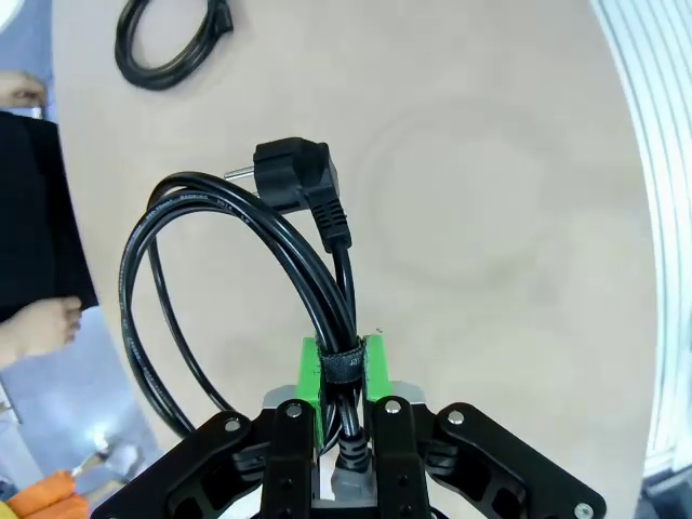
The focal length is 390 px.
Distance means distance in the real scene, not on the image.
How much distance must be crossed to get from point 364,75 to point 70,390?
230.4 cm

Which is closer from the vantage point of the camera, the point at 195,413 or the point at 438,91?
the point at 438,91

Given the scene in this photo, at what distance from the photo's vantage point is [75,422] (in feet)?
5.953

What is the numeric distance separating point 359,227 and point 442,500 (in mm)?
313

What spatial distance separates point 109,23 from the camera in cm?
33.4

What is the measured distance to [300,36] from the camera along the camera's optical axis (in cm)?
30.6

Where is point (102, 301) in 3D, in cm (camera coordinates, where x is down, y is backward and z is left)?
(4.2, -40.8, 29.2)

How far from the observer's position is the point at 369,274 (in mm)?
339

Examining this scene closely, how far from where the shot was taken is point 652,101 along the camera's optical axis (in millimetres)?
360

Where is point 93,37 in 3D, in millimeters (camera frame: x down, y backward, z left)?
(-274, -342, 301)

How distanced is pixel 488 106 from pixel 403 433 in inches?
11.10

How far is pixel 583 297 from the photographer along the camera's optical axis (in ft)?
1.002

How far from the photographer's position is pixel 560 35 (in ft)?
0.861

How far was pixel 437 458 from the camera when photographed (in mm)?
99

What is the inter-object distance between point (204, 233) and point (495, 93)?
0.958 ft

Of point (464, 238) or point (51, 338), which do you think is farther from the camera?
point (51, 338)

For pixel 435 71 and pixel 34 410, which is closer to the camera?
pixel 435 71
